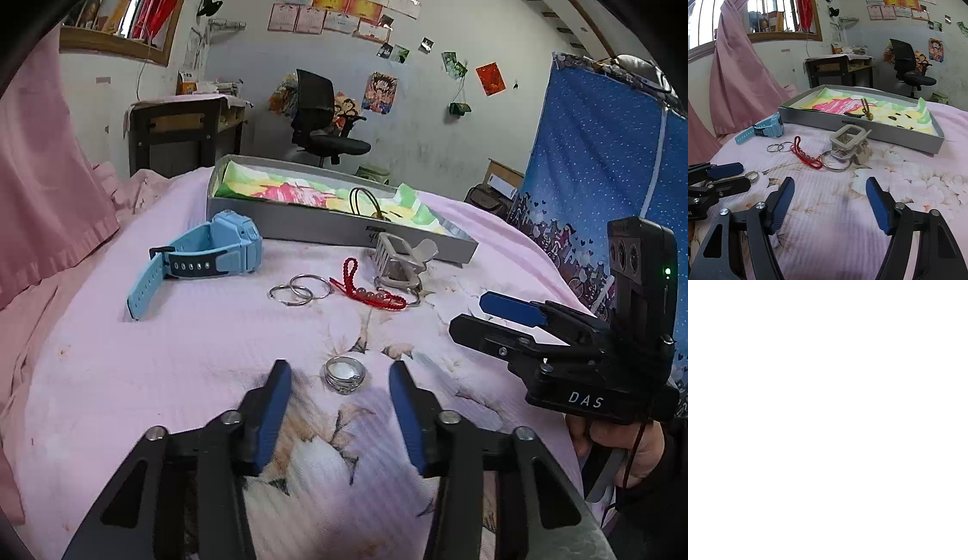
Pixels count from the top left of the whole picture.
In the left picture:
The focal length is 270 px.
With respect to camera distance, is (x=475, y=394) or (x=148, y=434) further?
(x=475, y=394)

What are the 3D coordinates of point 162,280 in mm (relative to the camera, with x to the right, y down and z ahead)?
(-122, -14, 152)

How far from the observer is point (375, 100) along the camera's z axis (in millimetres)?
1706

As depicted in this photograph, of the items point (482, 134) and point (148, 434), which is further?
point (482, 134)

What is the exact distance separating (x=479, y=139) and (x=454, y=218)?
2348 mm

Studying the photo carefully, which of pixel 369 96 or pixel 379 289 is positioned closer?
pixel 379 289

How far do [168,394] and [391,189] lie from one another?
52.8cm

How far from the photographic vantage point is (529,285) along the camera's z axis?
1.348 ft

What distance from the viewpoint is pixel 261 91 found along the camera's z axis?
147.9 centimetres

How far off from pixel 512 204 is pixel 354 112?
1405 millimetres

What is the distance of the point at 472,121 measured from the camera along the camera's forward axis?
1.908 m

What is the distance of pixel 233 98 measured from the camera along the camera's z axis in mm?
798

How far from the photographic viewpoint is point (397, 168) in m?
2.156

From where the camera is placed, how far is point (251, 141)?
173.8 cm

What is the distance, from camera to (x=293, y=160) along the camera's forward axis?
6.320ft

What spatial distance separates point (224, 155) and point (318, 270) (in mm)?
2066

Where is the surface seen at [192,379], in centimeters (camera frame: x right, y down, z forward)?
(-6.5, 3.5, 10.1)
